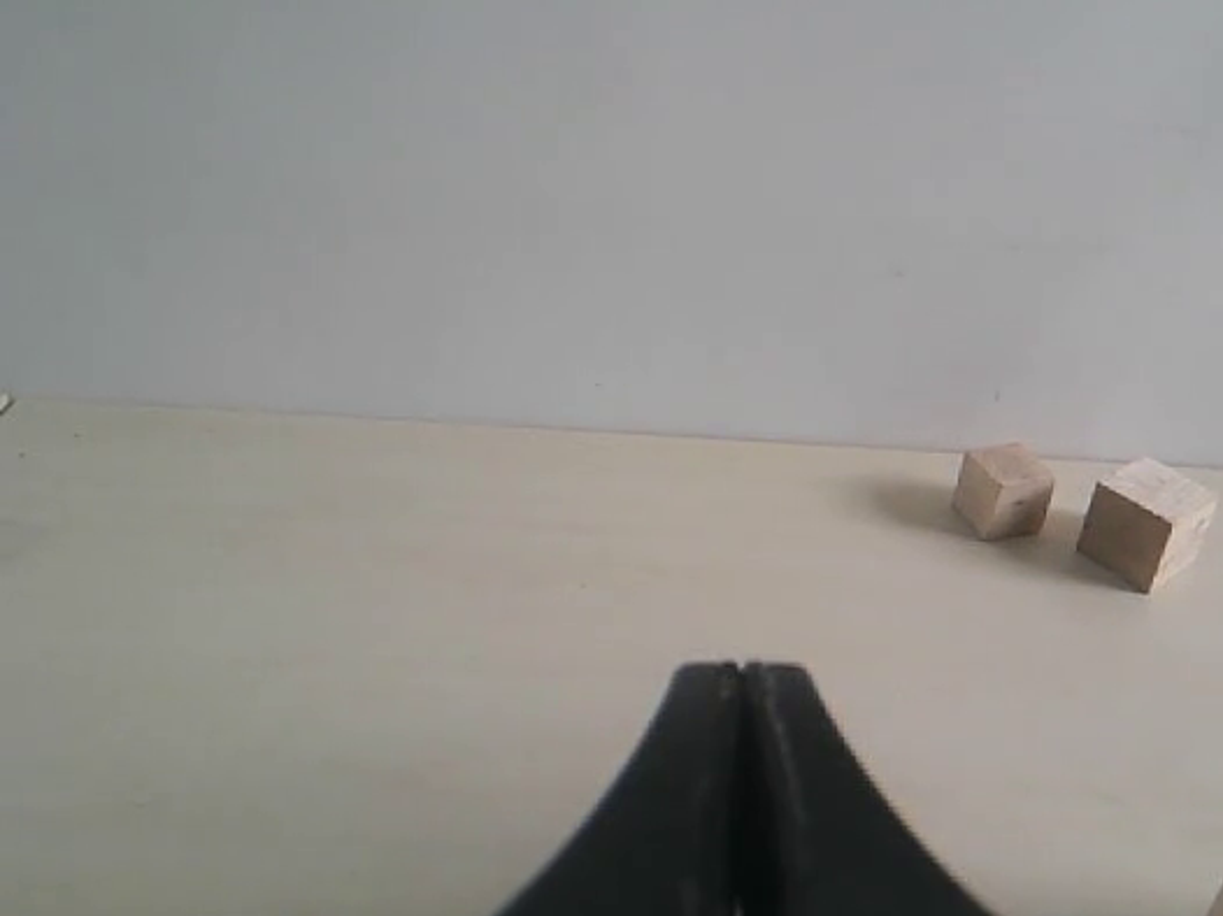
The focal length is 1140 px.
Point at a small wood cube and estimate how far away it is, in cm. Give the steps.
Pixel: (1149, 517)
Endpoints: (1117, 573), (1173, 470)
Size in pixels = √((1173 - 1117)² + (573 - 470)²) = 117 px
Actual size ≈ 6.7 cm
Distance = focal length × actual size / size in pixels = 1140 × 6.7 / 117 = 65.3 cm
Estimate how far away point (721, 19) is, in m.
0.591
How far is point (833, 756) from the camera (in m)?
0.096
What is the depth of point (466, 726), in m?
0.514
